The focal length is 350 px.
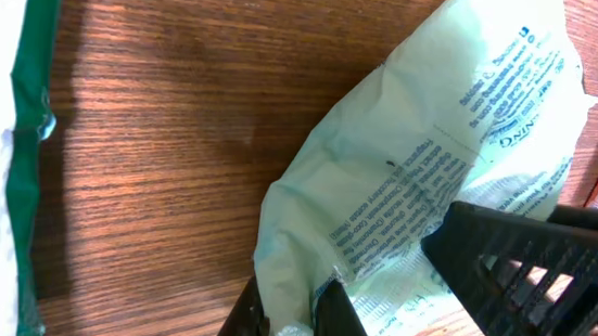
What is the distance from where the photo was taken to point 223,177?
88 millimetres

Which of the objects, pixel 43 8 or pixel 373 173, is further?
pixel 373 173

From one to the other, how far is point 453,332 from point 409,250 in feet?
0.46

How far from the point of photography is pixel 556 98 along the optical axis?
0.298 ft

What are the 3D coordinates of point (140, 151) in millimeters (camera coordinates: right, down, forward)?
(-34, -4, 76)

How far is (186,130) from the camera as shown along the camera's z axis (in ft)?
0.26

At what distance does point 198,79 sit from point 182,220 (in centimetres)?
3.5

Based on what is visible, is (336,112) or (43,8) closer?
(43,8)

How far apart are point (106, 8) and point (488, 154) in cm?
9.2

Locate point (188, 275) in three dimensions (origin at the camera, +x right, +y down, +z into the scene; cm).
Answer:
(-3.0, 2.9, 9.5)

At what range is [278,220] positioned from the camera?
0.265 feet

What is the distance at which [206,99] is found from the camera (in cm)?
7.8

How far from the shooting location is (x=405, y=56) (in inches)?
3.30

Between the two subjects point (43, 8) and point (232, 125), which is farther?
point (232, 125)

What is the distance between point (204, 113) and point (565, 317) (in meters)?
0.10

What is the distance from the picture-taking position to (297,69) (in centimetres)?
8.7

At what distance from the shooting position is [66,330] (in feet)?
0.27

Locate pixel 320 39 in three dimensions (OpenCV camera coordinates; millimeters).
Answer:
(5, -32, 87)

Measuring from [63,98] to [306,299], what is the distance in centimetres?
6.3

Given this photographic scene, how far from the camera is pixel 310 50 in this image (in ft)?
0.28
